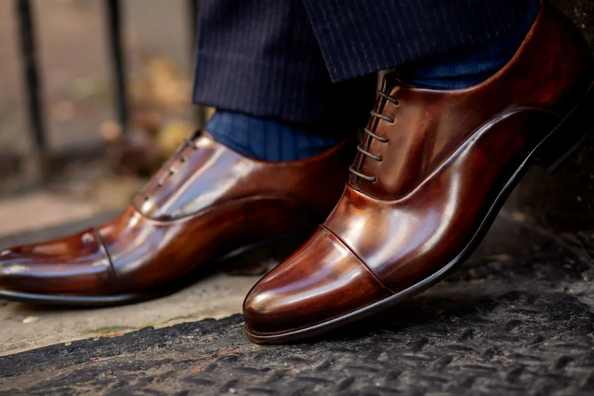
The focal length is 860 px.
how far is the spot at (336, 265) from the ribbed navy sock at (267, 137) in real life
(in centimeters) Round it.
16 cm
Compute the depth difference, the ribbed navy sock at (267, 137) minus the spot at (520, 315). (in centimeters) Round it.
11 cm
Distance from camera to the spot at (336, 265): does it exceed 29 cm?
Yes
